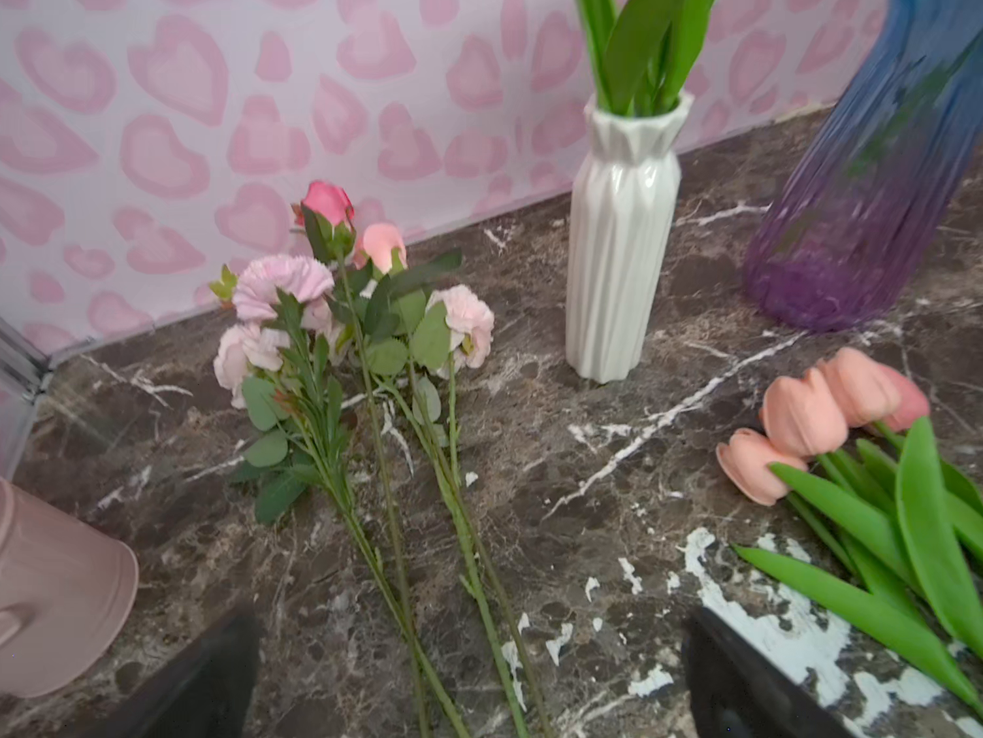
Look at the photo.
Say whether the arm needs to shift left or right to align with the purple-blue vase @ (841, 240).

Right

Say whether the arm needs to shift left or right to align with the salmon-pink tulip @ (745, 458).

Right

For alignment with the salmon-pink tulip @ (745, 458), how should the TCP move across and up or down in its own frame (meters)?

0.169 meters to the right, 0.072 meters down

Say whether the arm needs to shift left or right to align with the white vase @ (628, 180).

Right

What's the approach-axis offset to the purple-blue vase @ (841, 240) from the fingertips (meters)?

About 0.244 meters

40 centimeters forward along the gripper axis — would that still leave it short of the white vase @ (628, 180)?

No

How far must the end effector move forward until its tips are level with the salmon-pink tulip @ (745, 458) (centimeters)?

About 15.5 centimeters

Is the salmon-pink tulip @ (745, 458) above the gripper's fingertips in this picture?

Yes

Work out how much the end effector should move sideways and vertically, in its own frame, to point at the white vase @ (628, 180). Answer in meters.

0.086 meters to the right, 0.071 meters up

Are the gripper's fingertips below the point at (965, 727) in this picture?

No

